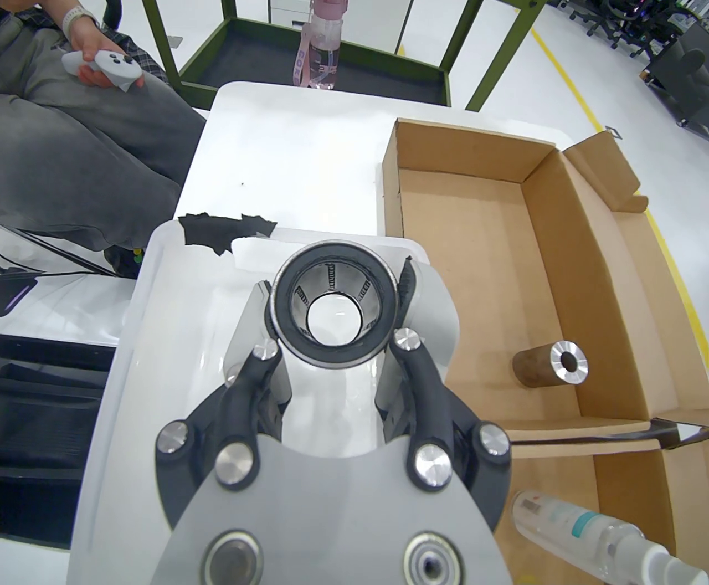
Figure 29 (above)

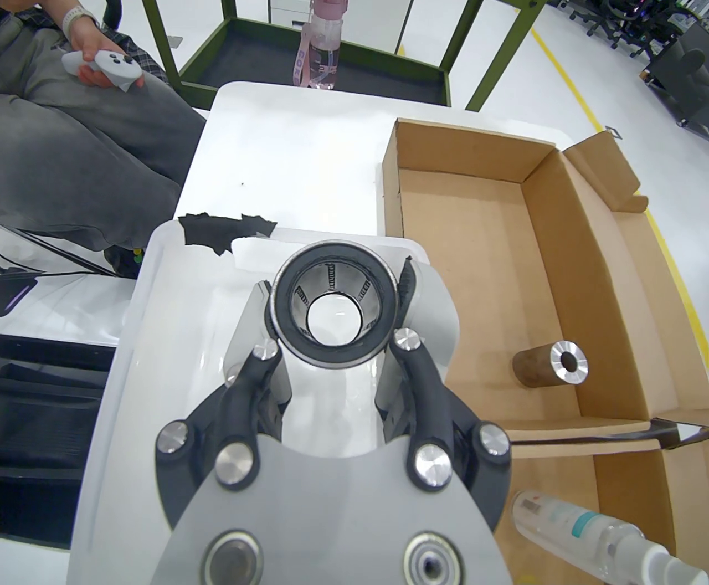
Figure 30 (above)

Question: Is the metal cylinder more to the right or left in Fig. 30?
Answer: right

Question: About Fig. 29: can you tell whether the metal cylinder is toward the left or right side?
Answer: right

